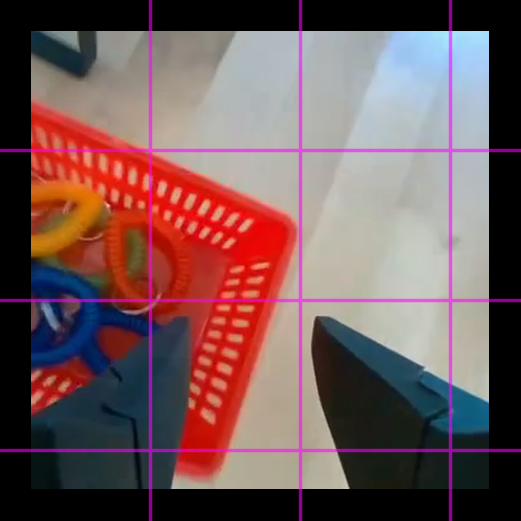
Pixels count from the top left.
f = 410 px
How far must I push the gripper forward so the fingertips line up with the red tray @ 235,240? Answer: 0.103 m.
